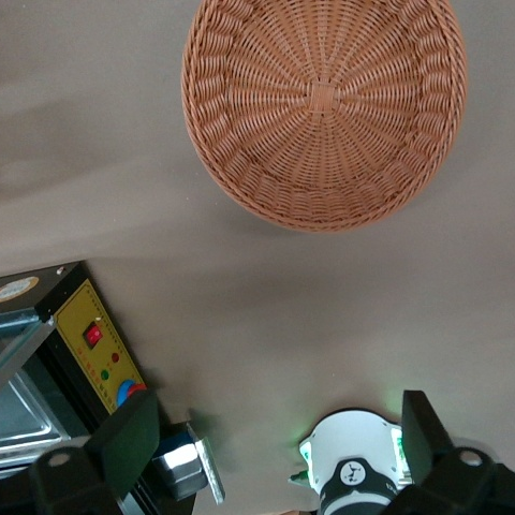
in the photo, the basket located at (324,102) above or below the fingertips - above
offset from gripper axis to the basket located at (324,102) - 0.03 meters right and 0.18 meters up
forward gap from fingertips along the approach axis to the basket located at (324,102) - 0.34 meters
